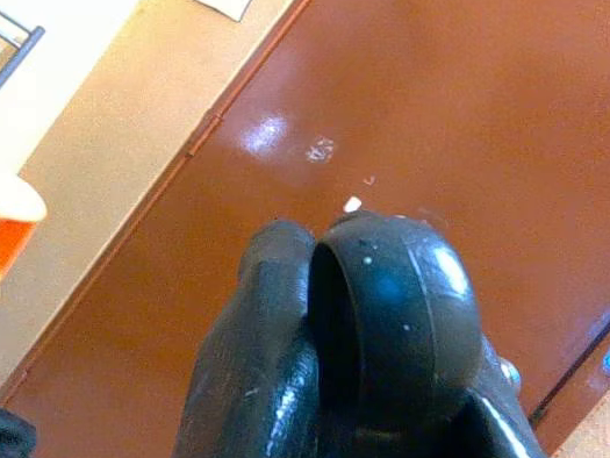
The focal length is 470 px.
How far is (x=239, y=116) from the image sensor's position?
1.021 metres

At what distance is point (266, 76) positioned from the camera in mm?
1022

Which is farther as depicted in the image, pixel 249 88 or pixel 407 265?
pixel 249 88

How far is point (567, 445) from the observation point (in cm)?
58.5

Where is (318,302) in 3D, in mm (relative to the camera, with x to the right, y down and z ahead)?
(2, 10, 64)

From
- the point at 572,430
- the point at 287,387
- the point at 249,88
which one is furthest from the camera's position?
the point at 249,88

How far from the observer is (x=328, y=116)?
35.94 inches

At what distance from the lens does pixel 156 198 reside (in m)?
1.076

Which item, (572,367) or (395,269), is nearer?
(395,269)

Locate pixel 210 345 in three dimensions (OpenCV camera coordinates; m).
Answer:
(-0.013, 0.016, 0.066)

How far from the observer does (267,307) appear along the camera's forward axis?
0.208ft

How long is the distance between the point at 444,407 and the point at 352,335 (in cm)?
1.4

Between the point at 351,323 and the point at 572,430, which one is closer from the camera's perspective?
the point at 351,323

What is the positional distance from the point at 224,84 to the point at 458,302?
109.8cm

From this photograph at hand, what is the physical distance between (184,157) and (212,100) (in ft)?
0.483

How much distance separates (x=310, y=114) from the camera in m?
0.932

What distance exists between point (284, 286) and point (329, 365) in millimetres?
13

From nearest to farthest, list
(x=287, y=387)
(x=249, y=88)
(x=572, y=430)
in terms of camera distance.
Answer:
(x=287, y=387)
(x=572, y=430)
(x=249, y=88)

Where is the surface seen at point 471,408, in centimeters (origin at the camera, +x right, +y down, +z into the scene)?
(2.1, 2.2, 5.9)

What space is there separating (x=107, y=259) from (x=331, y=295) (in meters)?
1.141

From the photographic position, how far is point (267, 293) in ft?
0.216

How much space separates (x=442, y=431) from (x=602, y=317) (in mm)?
675

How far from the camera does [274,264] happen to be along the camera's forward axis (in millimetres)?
73
